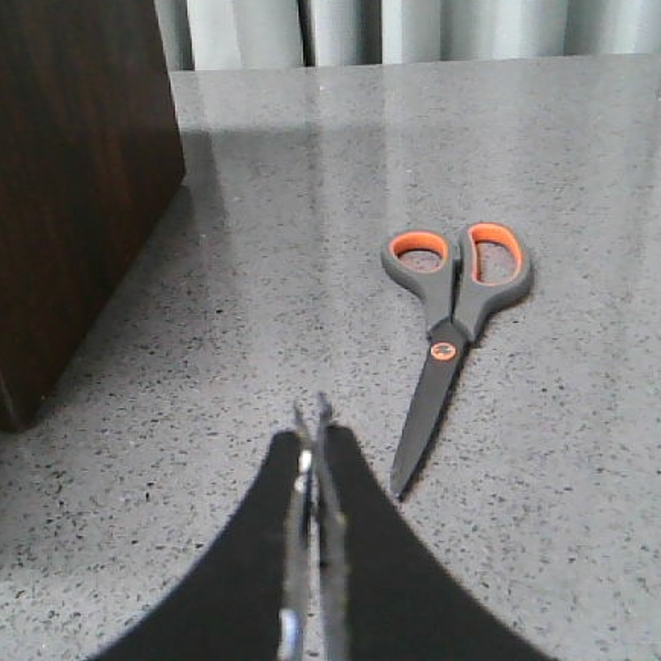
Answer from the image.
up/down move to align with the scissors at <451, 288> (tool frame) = 6.4 centimeters down
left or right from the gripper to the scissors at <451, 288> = right
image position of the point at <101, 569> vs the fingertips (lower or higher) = lower
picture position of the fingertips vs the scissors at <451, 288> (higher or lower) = lower
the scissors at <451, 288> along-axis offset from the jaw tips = 24.6 centimeters
